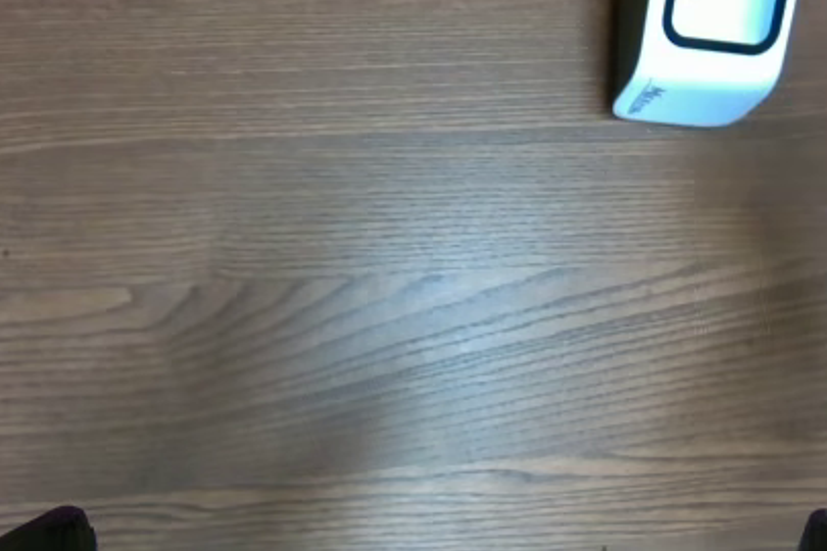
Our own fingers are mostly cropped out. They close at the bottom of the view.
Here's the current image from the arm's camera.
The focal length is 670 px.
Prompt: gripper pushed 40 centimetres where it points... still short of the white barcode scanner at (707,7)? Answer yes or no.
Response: no

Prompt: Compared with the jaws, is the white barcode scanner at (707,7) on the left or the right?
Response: right

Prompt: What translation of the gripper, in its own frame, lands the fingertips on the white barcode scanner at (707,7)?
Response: 15.5 centimetres to the right / 6.3 centimetres up / 34.5 centimetres forward

